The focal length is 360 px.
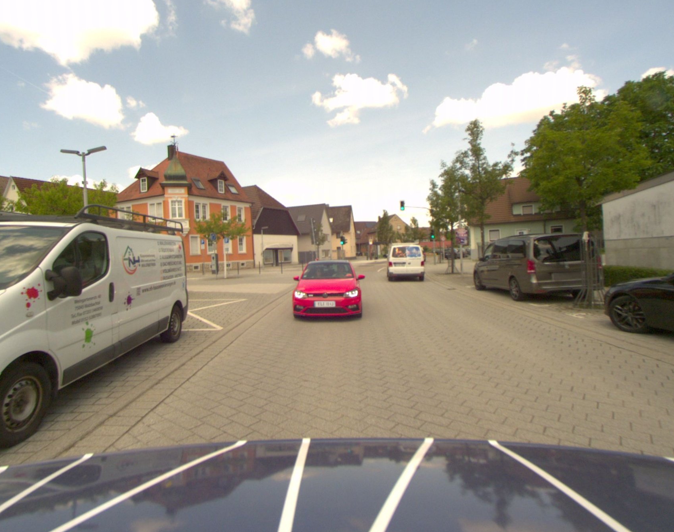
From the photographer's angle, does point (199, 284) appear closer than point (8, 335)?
No

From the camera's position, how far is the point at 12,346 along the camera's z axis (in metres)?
2.75

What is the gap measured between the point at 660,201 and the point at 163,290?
46.7ft

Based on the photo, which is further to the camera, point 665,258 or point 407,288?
point 407,288

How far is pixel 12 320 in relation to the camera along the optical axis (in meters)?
2.76

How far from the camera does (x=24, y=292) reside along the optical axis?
9.56 feet

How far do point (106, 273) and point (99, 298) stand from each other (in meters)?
0.44

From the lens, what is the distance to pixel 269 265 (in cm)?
4389

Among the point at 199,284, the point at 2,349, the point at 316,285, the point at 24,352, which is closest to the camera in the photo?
the point at 2,349

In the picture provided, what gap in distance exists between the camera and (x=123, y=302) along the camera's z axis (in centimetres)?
442

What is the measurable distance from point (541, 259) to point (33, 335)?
422 inches

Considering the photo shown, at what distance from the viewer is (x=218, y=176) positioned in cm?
3764

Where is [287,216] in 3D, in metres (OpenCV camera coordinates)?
(-6.75, -6.62, 47.24)

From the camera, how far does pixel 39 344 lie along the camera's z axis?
303cm

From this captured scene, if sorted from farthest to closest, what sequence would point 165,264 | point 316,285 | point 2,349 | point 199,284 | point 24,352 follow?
1. point 199,284
2. point 316,285
3. point 165,264
4. point 24,352
5. point 2,349

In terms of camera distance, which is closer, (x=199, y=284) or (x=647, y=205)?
(x=647, y=205)

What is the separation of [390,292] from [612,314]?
8973 mm

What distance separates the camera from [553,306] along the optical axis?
10.7 m

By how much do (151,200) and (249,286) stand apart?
21.4 meters

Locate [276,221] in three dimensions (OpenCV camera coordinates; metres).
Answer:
(-7.86, -5.60, 45.19)

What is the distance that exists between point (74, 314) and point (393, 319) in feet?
23.5

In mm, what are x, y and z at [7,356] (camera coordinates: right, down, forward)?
(-2634, 724, 2692)

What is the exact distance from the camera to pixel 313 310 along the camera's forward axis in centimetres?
889
